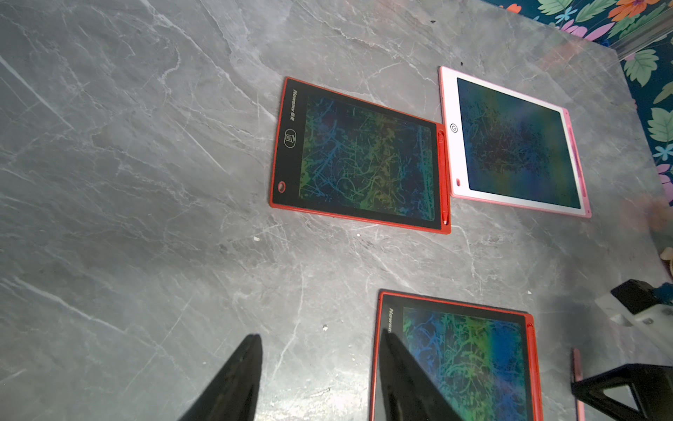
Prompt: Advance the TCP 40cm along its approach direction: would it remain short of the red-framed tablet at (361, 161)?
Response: no

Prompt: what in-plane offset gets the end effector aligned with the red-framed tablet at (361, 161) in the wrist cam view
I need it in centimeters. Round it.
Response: right by 4cm, up by 1cm

